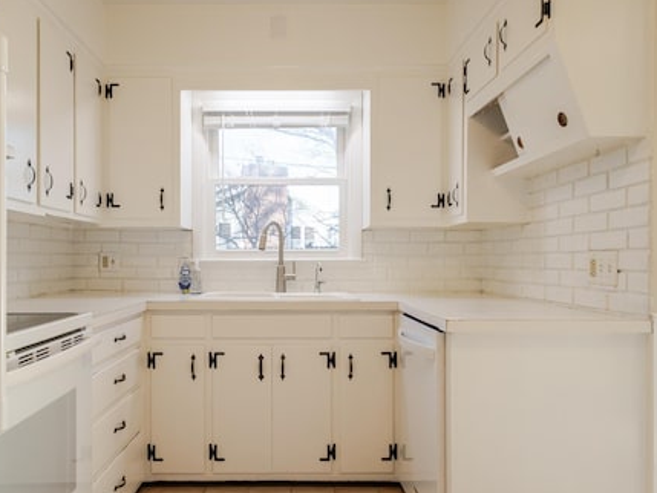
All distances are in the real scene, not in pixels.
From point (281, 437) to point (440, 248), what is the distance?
148 cm

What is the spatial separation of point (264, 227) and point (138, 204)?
779mm

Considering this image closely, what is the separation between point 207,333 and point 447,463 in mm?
1294

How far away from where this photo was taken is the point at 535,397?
1.81 m

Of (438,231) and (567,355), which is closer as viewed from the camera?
(567,355)

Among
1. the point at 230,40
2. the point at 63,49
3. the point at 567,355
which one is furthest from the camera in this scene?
the point at 230,40

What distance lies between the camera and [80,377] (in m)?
1.61

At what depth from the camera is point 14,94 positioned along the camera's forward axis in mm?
1974

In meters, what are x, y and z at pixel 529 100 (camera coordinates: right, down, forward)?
(0.77, -0.56, 2.14)

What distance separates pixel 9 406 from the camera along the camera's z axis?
1105 mm

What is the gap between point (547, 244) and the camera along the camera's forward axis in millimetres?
2511

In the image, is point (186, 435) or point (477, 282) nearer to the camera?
point (186, 435)

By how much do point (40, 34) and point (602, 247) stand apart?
239 cm

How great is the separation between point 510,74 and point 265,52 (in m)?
1.37

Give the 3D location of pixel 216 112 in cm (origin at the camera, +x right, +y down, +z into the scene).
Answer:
(-70, -84, 336)

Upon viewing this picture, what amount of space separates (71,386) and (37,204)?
99 cm

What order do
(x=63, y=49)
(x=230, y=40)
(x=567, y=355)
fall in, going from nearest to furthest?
(x=567, y=355) → (x=63, y=49) → (x=230, y=40)

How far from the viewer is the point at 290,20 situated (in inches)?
117

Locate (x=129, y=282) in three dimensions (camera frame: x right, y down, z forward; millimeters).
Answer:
(-1199, 218, 3151)

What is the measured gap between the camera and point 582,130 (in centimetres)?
184

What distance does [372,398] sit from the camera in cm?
261

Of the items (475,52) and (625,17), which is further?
(475,52)

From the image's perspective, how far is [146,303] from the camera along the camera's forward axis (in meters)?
2.54
